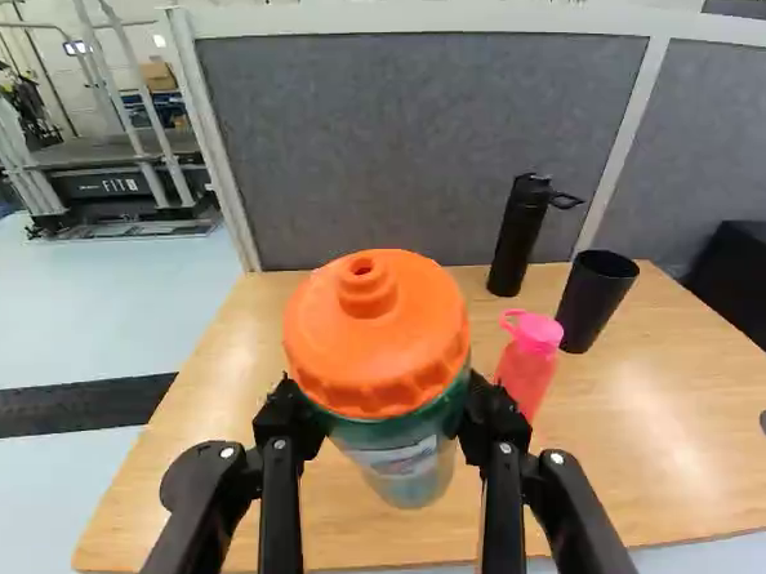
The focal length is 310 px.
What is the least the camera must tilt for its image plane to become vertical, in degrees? Approximately 34 deg.
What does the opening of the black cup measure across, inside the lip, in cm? Approximately 8 cm.
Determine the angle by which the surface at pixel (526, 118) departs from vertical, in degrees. Approximately 0 deg.
